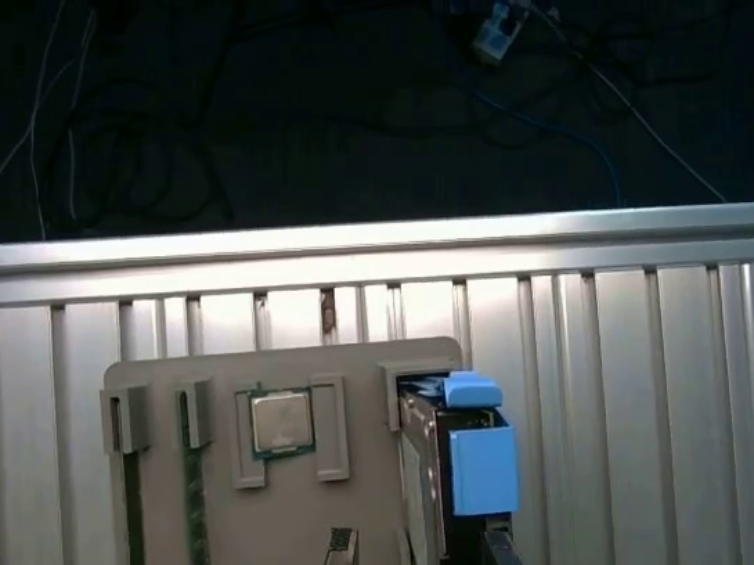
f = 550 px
If a line-scan sensor read this frame column by column starting from the left edge, which would it capture first, the processor chip at (x=281, y=423) or the disk? the processor chip
Is `depth(the processor chip at (x=281, y=423)) - depth(the disk)` negative or positive? positive
To reach the processor chip at (x=281, y=423) starting at the disk, which would be the wrong way to move in the image, left or right? right
If air were blown at the grey holder at (x=170, y=381) from the outside inward toward the photo's middle, which way would the grey holder at (x=170, y=381) be pushed, right or left? right
If depth keying removed only the more distant of the disk and the processor chip at (x=281, y=423), would the processor chip at (x=281, y=423) disappear from the picture? yes
